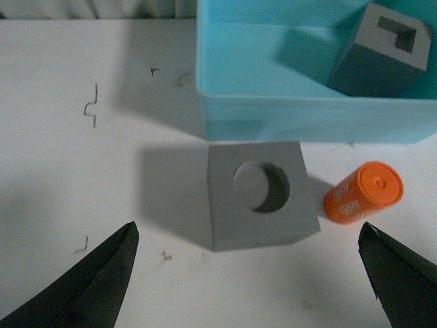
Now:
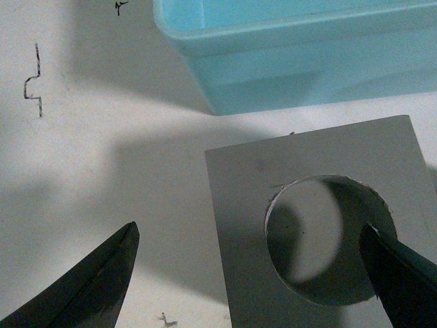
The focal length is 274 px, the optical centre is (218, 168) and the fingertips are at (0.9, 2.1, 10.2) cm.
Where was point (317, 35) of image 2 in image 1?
[265, 103]
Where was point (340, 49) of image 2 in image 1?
[276, 111]
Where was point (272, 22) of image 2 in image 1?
[247, 94]
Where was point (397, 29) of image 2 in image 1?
[303, 106]
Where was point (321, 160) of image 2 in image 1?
[261, 154]
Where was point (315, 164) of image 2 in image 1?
[258, 156]
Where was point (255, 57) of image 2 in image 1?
[235, 109]
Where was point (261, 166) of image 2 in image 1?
[234, 154]
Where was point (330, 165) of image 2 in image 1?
[264, 157]
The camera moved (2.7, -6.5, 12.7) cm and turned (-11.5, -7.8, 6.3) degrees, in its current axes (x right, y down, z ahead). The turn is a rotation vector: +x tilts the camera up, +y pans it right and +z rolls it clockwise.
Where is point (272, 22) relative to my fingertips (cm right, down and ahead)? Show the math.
Same point in image 1: (247, 94)
Lens distortion: small
Corrected for the turn = (247, 94) rotated by (11.5, 7.8, -6.3) degrees = (277, 23)
Parallax in x = 277 - 272 = 5 px, too small to triangulate
Estimated depth ≈ 10.2 cm
Right of the camera = (x - centre x) * depth / focal length = (272 - 218) * 10.2 / 274 = 2.0 cm
Down from the camera = (y - centre y) * depth / focal length = (22 - 168) * 10.2 / 274 = -5.4 cm
From the fingertips = (right, down, depth) - fingertips = (2.0, -5.4, 10.2) - (0.9, 2.1, 10.2) = (1.1, -7.5, 0.0) cm
Is that point where the fingertips would close? no
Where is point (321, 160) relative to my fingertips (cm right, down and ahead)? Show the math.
Same point in image 1: (261, 154)
Lens distortion: small
Corrected for the turn = (261, 154) rotated by (11.5, 7.8, -6.3) degrees = (297, 89)
Parallax in y = 89 - 160 = -71 px
Pixels from centre = 89 - 168 = -79 px
Depth = (focal length * move down - pixels from centre * move ahead) / parallax = (274 * (-6.5) - (-79) * 12.7) / (-71) = (-1781 - (-1003.3)) / (-71) = -777.7 / (-71) = 11.0 cm
Right of the camera = (x - centre x) * depth / focal length = (321 - 218) * 11.0 / 274 = 4.1 cm
Down from the camera = (y - centre y) * depth / focal length = (160 - 168) * 11.0 / 274 = -0.3 cm
From the fingertips = (right, down, depth) - fingertips = (4.1, -0.3, 11.0) - (0.9, 2.1, 10.2) = (3.2, -2.4, 0.8) cm
Is that point where the fingertips would close? no
